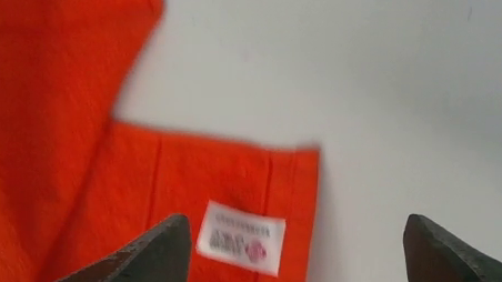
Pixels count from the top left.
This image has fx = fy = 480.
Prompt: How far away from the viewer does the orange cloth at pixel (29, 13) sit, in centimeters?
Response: 29.0 centimeters

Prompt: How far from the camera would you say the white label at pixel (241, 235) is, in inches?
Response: 11.1 inches

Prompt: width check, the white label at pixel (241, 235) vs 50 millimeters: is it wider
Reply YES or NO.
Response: NO

